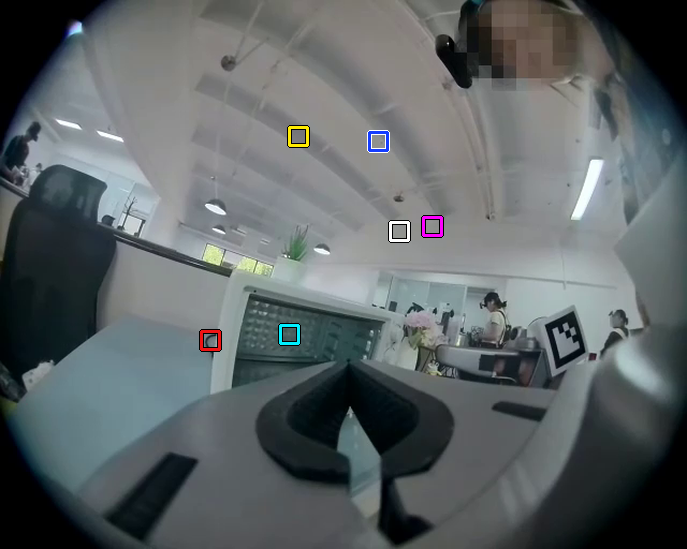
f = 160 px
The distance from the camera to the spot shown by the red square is 1.5 feet.
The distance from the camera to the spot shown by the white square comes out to 13.6 feet.
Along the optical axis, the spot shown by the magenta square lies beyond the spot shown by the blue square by 4.6 feet.
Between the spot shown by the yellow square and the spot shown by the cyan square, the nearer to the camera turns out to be the spot shown by the cyan square.
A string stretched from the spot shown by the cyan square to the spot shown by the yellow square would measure 11.2 feet.
